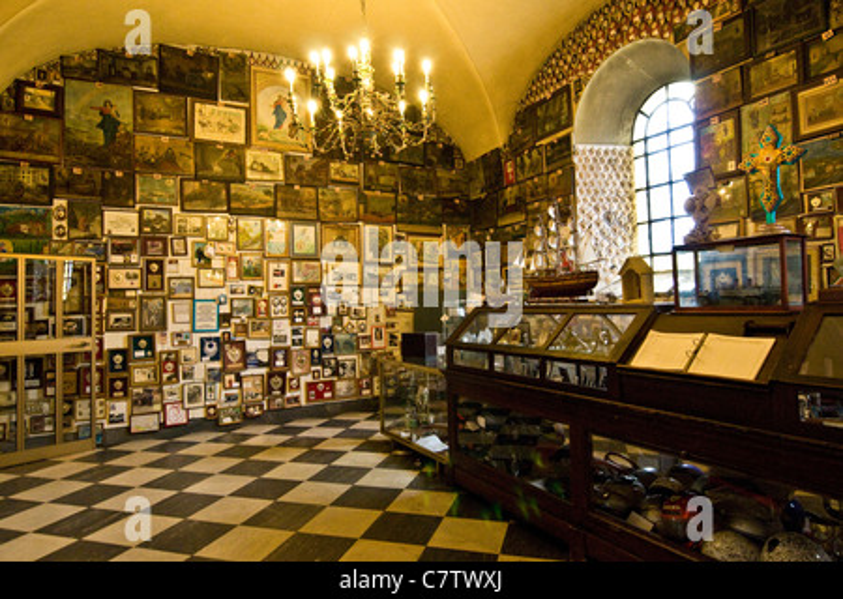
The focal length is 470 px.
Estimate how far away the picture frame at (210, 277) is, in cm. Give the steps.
Opposite edges: (196, 277), (225, 277)
True span ≈ 35.3 cm
Apparent span = 225 − 196 = 29 px
Distance from the camera = focal length × true span ÷ apparent span = 470 × 35.3 ÷ 29 = 572.1 cm
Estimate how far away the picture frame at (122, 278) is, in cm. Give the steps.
Opposite edges: (107, 278), (141, 278)
True span ≈ 37.9 cm
Apparent span = 141 − 107 = 34 px
Distance from the camera = focal length × true span ÷ apparent span = 470 × 37.9 ÷ 34 = 523.9 cm
